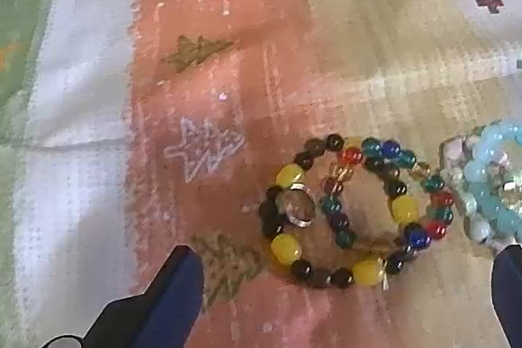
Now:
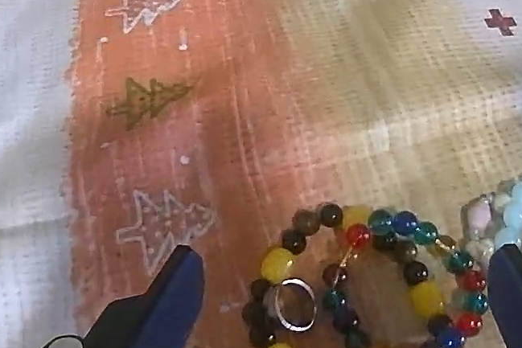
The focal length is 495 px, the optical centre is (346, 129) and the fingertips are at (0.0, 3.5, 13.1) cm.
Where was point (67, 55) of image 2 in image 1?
[130, 15]
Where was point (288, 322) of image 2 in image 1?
[293, 218]
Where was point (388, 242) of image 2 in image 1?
[376, 163]
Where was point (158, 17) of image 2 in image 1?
out of view
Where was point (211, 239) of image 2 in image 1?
[238, 156]
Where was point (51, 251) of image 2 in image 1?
[110, 162]
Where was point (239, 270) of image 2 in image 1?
[259, 180]
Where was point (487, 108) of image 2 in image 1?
[469, 69]
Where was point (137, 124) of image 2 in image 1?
[186, 69]
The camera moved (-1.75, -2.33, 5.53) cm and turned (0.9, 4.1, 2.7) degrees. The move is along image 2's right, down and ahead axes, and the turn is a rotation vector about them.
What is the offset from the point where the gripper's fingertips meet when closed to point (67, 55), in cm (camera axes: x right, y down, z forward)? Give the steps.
In image 1: (130, 15)
Lens distortion: too large to triangulate
Depth ≈ 22.9 cm
Right of the camera ≈ -14.6 cm
Down from the camera ≈ -3.9 cm
Offset = (right, down, depth) - fingertips = (-14.6, -3.9, 22.9) - (0.0, 3.5, 13.1) = (-14.6, -7.4, 9.8) cm
Between the fingers? no
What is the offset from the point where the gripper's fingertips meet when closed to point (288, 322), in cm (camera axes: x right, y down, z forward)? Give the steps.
In image 1: (293, 218)
Lens distortion: too large to triangulate
Depth ≈ 16.9 cm
Right of the camera ≈ -2.1 cm
Down from the camera ≈ 7.0 cm
Offset = (right, down, depth) - fingertips = (-2.1, 7.0, 16.9) - (0.0, 3.5, 13.1) = (-2.1, 3.5, 3.8) cm
Between the fingers? no
